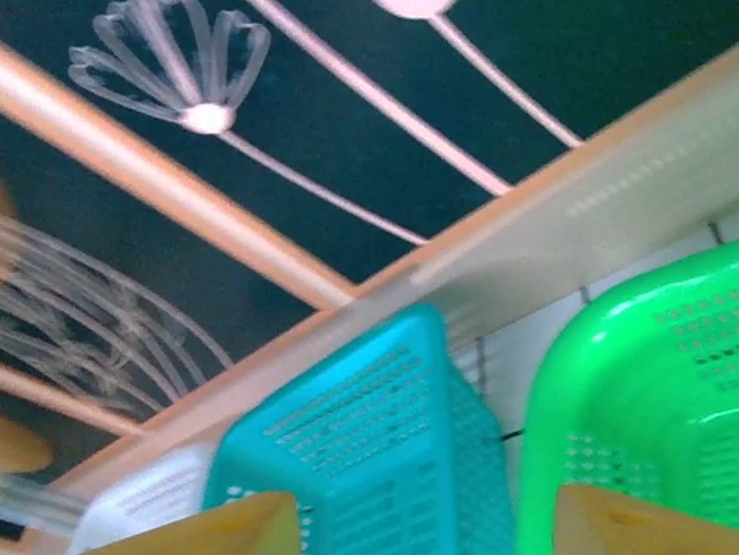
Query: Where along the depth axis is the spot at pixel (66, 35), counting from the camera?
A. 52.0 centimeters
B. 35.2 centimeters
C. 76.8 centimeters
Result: B
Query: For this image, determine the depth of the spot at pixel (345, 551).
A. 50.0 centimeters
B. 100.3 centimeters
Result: A
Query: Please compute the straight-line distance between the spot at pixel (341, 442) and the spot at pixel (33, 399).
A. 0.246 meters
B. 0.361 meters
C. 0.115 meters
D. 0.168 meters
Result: B
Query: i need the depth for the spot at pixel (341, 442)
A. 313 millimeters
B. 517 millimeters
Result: B
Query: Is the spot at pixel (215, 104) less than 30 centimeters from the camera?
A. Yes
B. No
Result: B
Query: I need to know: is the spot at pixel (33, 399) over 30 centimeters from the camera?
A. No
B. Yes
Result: B
